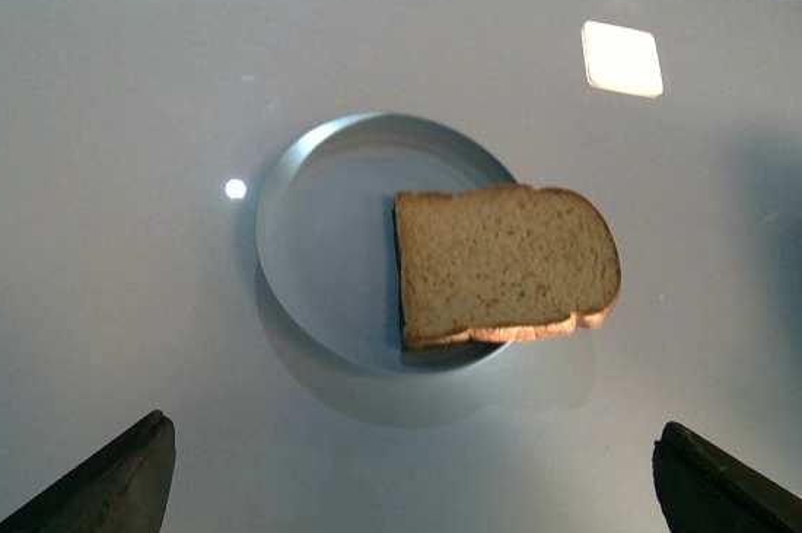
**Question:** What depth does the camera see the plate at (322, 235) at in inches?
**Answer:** 15.7 inches.

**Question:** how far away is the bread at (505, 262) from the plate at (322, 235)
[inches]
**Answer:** 4.9 inches.

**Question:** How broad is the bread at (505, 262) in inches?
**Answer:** 5.6 inches.

